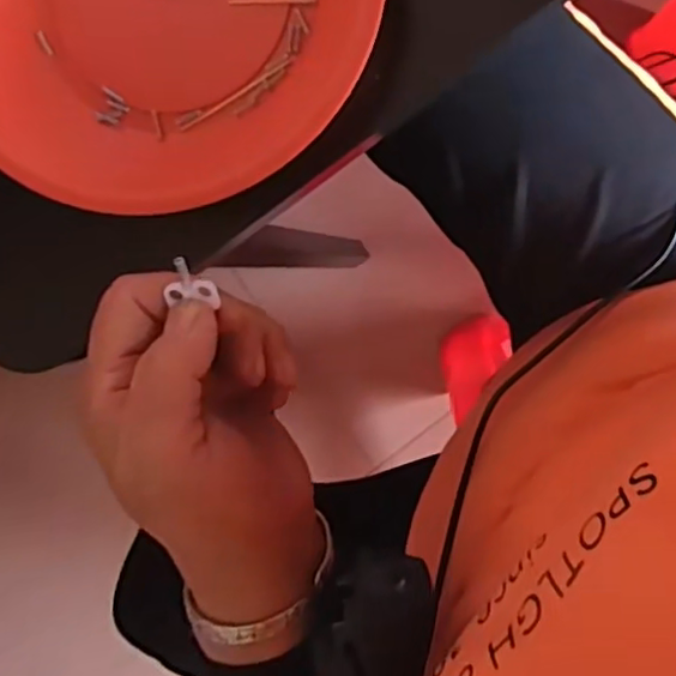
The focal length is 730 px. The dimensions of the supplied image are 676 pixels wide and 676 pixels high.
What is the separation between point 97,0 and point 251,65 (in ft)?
0.254

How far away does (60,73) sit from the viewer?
33.5 cm

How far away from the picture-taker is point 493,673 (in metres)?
0.239

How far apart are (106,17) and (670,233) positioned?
0.960 feet

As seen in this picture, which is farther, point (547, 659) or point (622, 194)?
point (622, 194)

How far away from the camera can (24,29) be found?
0.334 metres

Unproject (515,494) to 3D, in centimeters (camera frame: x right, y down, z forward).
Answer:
(7.8, 6.6, 31.8)

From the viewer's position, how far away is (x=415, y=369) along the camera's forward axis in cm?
107.9

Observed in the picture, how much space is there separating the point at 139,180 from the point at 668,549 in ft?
0.808

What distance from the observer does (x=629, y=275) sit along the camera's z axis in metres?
0.375

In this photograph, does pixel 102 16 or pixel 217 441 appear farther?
pixel 102 16

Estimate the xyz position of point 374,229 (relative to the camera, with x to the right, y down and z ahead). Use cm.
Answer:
(5.6, -16.1, 105.5)

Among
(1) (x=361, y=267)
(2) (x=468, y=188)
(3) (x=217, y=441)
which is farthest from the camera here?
(1) (x=361, y=267)

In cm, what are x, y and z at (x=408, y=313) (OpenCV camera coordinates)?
(10.6, -4.0, 107.3)

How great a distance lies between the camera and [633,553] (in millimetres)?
213

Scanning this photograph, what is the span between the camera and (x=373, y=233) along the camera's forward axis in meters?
1.057

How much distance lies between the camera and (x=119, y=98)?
33.1 cm

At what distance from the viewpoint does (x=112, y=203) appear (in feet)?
1.022

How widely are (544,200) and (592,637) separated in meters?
0.226

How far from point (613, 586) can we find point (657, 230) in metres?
0.213

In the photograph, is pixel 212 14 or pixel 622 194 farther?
pixel 622 194

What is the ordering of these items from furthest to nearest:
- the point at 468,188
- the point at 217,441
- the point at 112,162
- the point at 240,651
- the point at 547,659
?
the point at 468,188, the point at 112,162, the point at 240,651, the point at 217,441, the point at 547,659

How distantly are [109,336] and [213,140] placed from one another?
3.98 inches
